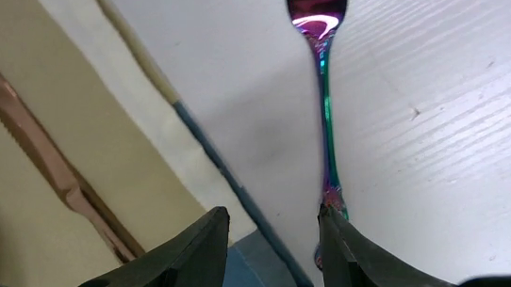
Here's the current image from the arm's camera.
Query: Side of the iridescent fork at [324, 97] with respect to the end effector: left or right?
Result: Should be right.
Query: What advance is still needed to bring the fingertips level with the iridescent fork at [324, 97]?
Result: Estimated 0.054 m.
